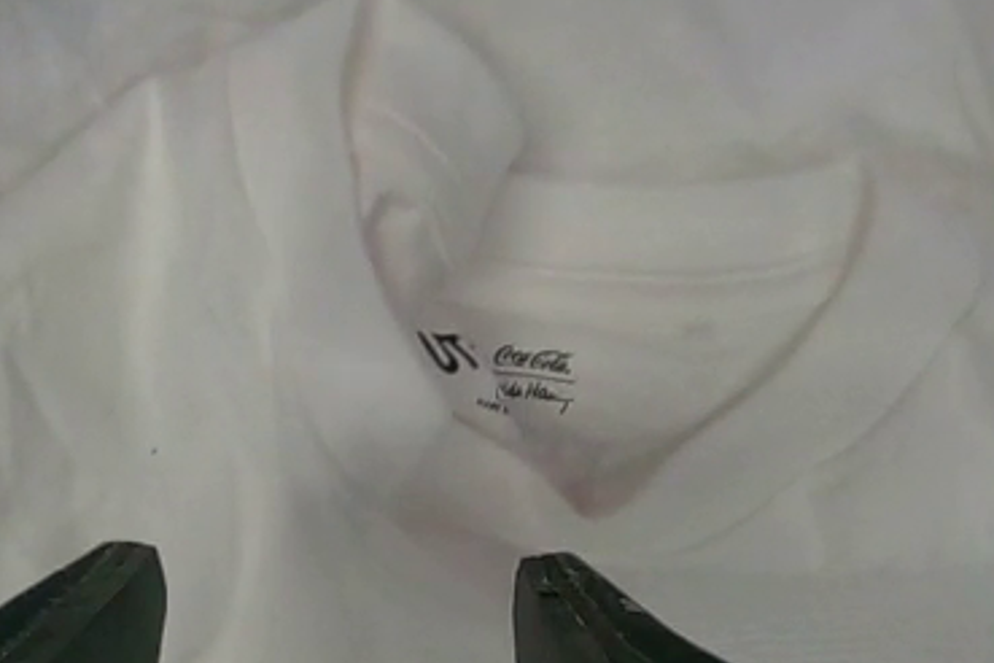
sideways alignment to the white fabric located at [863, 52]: right 9.8 cm
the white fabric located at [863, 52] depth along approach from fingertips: 10.1 cm
